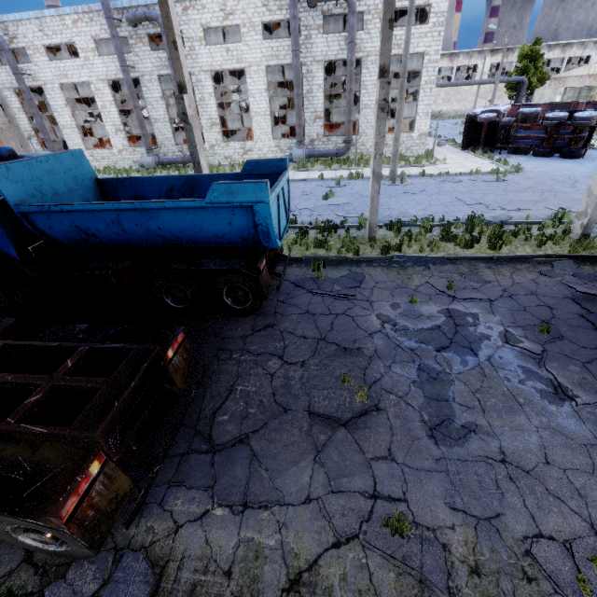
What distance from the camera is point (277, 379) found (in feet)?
19.2

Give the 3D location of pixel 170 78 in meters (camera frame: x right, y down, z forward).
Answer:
(-16.73, -28.66, 38.94)

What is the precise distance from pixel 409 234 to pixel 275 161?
20.0 ft

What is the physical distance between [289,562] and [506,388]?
450cm

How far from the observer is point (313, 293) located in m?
8.36

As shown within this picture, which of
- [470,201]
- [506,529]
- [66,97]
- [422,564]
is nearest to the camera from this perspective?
[422,564]

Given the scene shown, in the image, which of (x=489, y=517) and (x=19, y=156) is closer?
(x=489, y=517)

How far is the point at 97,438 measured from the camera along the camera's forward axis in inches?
127

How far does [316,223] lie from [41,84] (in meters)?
30.3

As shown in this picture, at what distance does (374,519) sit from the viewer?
3.82 metres

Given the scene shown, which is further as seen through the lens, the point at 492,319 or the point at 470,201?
the point at 470,201

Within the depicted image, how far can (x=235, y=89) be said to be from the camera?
5953cm

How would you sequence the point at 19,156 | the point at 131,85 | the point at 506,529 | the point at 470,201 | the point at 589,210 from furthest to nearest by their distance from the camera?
the point at 131,85 > the point at 470,201 > the point at 589,210 > the point at 19,156 > the point at 506,529

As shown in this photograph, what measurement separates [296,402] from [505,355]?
4.31 m

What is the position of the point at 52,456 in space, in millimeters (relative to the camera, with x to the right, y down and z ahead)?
(-2694, 1733, 3271)

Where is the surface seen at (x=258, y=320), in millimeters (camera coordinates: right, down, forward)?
(-984, 544, 7406)

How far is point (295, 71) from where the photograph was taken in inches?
874

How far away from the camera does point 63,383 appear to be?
3842 millimetres

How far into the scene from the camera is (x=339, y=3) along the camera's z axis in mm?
20812

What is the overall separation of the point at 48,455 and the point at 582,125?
29.6 meters

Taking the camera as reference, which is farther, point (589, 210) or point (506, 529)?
point (589, 210)

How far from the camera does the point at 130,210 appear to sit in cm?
636

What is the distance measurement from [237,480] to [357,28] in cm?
4508
